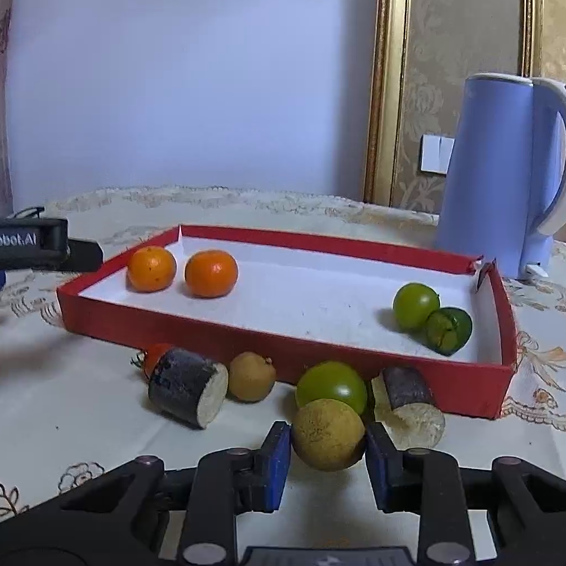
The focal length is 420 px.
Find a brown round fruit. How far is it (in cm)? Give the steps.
Location: (253, 375)
Endpoints: (251, 402), (253, 353)
Apparent size = √((253 - 251)² + (402 - 353)²) = 49 px
True size ≈ 2.7 cm
Depth = focal length · true size / apparent size = 420 · 2.7 / 49 = 23.1 cm
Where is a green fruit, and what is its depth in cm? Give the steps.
Location: (330, 380)
Endpoints: (298, 382), (366, 391)
Apparent size = √((366 - 298)² + (391 - 382)²) = 69 px
True size ≈ 3.4 cm
Depth = focal length · true size / apparent size = 420 · 3.4 / 69 = 20.7 cm
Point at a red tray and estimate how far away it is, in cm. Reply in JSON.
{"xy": [311, 300], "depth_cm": 34.2}
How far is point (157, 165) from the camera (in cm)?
105.8
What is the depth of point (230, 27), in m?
0.87
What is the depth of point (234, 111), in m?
0.98
